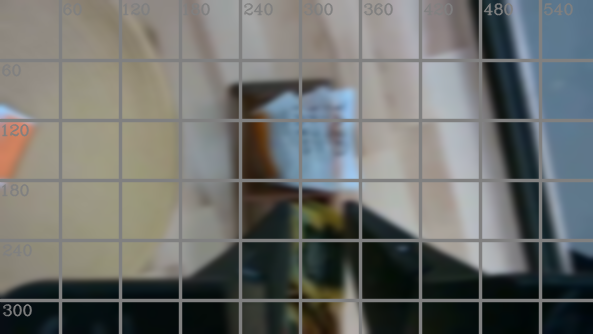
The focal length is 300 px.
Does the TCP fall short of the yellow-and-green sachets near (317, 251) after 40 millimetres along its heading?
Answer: yes
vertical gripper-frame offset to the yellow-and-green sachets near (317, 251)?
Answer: 69 millimetres down
